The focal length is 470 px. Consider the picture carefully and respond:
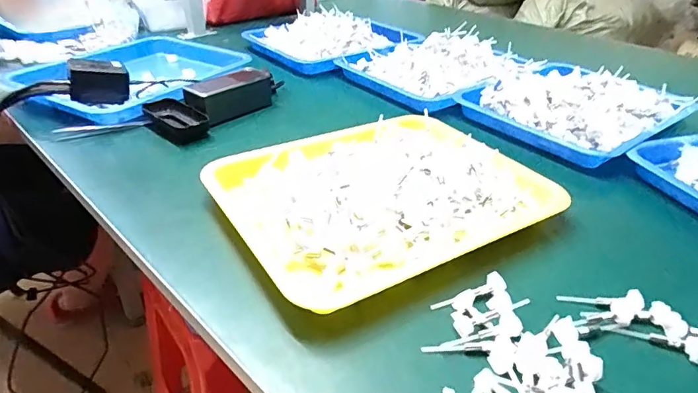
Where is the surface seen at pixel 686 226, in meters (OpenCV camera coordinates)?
(0.361, 0.032, 0.504)

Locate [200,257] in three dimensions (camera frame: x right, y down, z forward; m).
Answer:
(-0.140, 0.057, 0.443)

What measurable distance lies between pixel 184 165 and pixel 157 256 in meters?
0.168

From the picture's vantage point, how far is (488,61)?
85.3 centimetres

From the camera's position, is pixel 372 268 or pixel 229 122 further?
pixel 229 122

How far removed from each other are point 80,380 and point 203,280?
83.4 centimetres

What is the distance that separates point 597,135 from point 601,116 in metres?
0.039

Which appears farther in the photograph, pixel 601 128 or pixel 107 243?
pixel 107 243

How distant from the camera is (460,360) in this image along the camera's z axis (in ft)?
1.147

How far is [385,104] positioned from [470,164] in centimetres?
29.4

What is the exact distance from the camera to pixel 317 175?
1.659 feet

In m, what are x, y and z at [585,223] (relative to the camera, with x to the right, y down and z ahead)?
(0.252, 0.029, 0.502)

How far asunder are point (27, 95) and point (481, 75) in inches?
28.50

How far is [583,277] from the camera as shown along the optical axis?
0.428m

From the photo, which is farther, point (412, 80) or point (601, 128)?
point (412, 80)

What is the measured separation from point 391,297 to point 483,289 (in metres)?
0.079

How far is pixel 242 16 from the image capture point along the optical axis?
1283 mm

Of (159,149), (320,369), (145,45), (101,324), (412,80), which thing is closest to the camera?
(320,369)

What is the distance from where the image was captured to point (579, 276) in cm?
43.0

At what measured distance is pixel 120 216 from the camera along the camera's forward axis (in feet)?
1.620

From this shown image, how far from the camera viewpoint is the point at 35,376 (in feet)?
3.126

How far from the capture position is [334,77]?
34.31 inches

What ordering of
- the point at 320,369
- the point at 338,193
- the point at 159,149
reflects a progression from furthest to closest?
the point at 159,149, the point at 338,193, the point at 320,369
